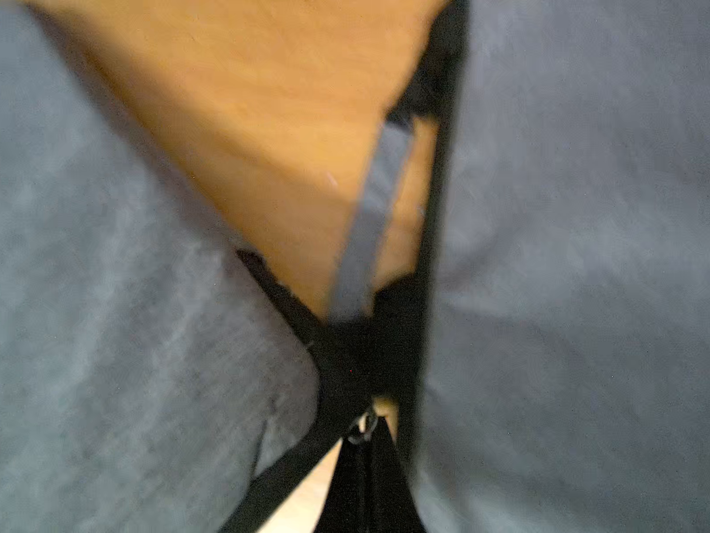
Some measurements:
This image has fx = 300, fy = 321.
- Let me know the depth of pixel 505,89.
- 13.2 centimeters
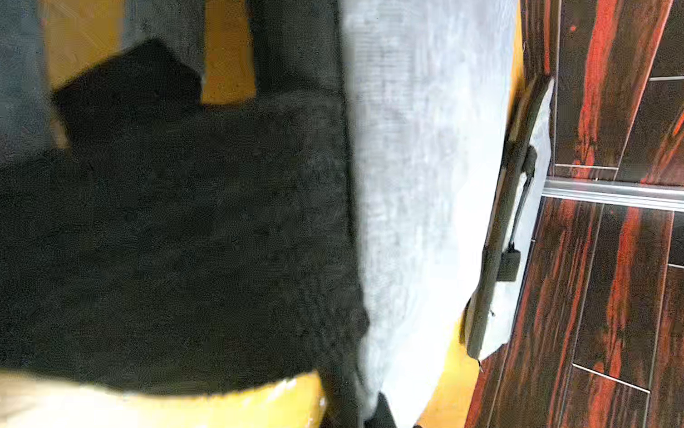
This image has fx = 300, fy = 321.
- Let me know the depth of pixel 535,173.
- 47.2 centimeters
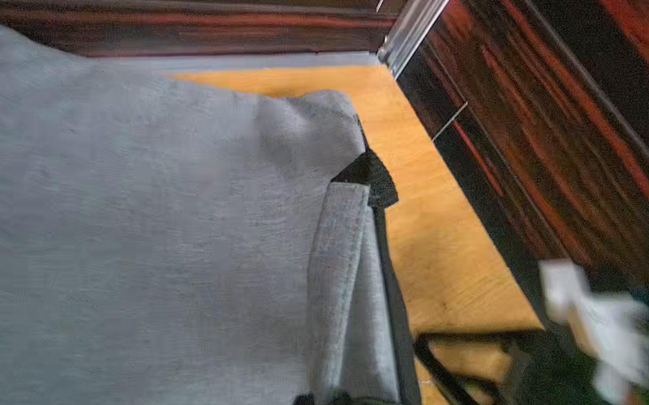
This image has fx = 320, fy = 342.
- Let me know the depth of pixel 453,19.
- 43.9 centimeters
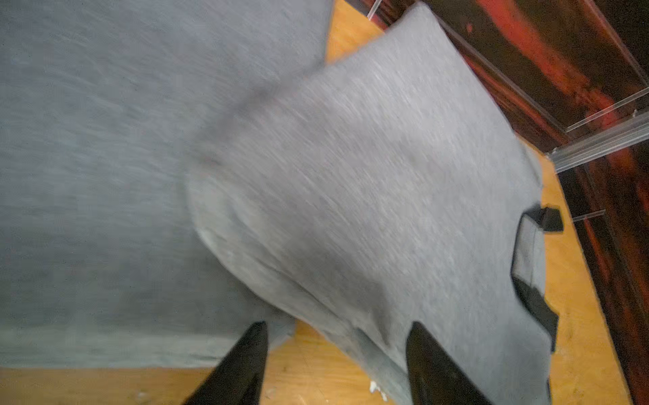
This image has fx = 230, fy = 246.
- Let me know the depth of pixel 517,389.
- 17.6 centimeters
